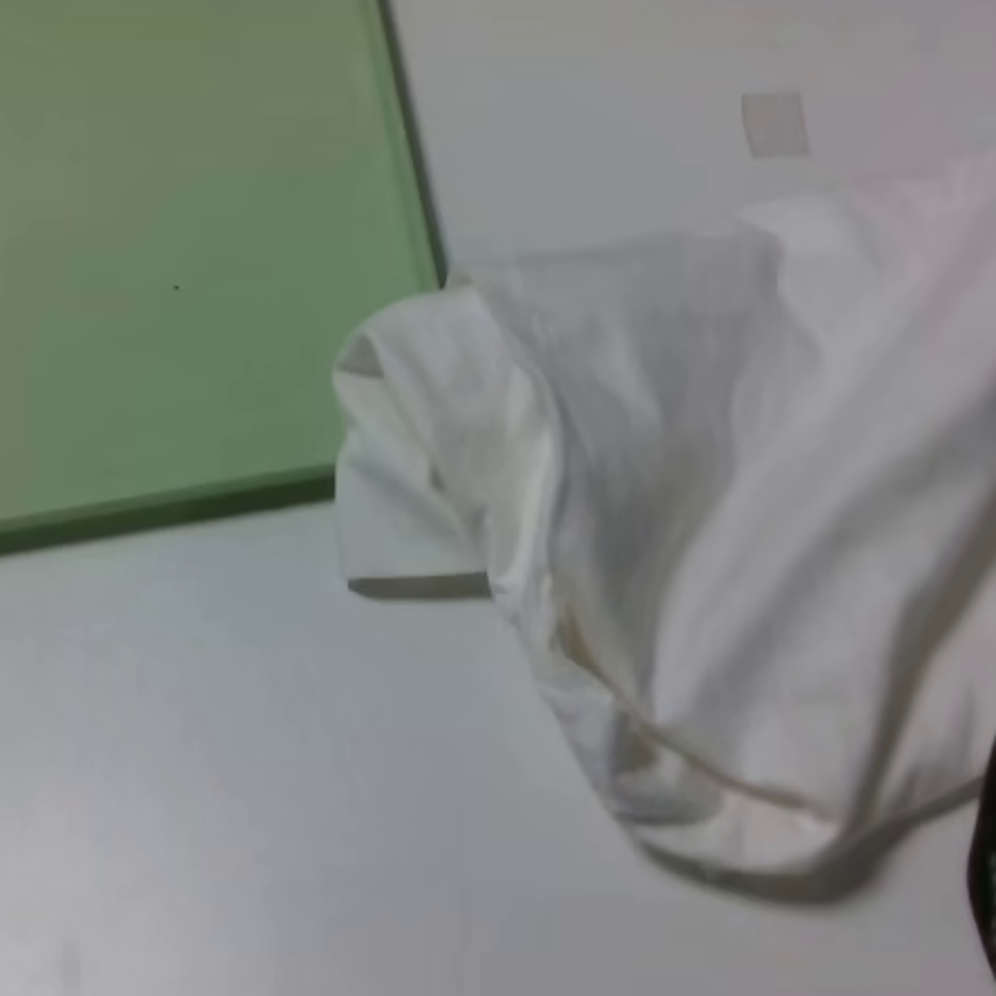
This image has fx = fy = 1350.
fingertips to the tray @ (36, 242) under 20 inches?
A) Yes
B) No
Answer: A)
